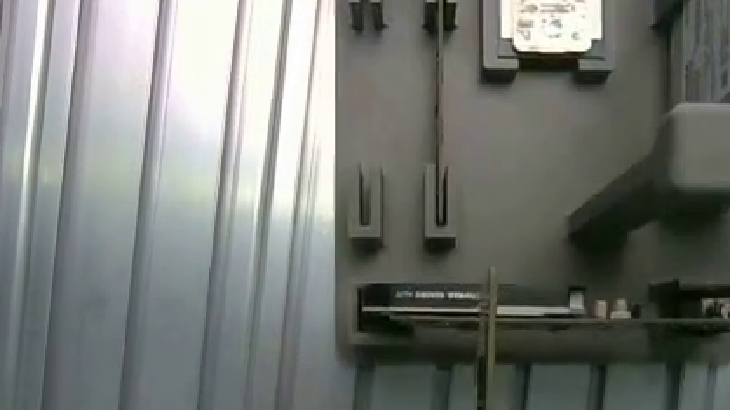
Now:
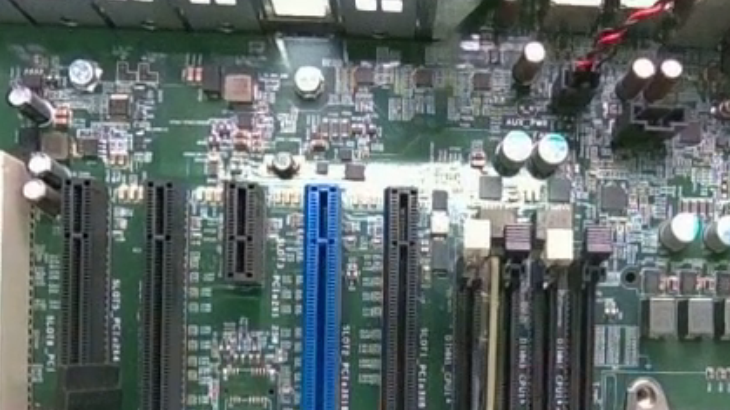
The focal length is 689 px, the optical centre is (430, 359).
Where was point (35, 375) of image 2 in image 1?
out of view
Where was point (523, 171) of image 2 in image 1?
out of view
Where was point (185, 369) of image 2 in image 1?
out of view
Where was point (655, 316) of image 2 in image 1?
out of view
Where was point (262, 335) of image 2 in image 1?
out of view
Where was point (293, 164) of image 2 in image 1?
out of view
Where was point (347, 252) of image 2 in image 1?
out of view
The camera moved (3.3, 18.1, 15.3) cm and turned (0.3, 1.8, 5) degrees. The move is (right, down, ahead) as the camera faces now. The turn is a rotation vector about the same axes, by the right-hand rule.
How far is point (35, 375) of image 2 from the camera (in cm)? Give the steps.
In image 1: out of view, so can't triangulate
Estimated depth ≈ 18.0 cm
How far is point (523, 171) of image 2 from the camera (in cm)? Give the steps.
In image 1: out of view, so can't triangulate
Estimated depth ≈ 18.8 cm
